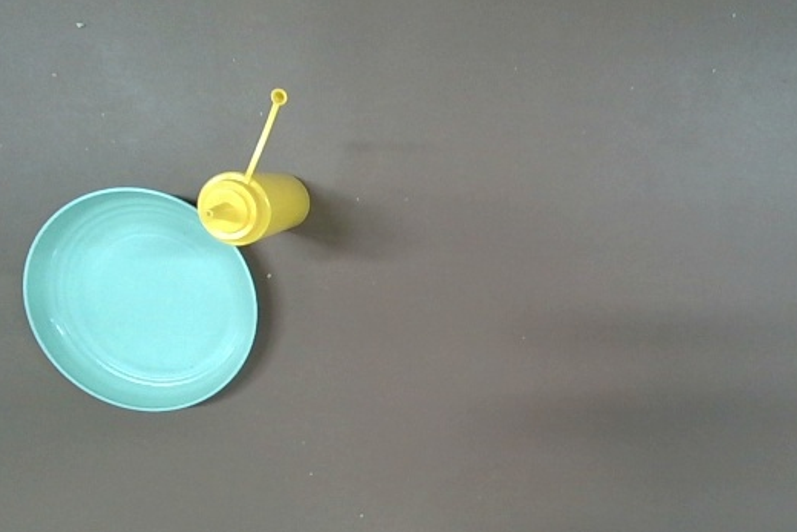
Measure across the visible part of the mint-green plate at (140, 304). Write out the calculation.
Real span ≈ 19.8 cm
Edge pixels: (51, 219), (226, 383)
Apparent span = √((226 − 51)² + (383 − 219)²) = 240 px
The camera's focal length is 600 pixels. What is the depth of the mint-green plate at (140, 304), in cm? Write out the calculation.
Distance from the camera = focal length × real span / apparent span = 600 × 19.8 / 240 = 49.5 cm
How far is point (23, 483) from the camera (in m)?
0.576
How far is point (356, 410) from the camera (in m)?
0.572
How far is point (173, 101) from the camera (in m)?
0.497
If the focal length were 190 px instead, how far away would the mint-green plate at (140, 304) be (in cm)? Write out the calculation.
Distance from the camera = focal length × real span / apparent span = 190 × 19.8 / 240 = 15.7 cm
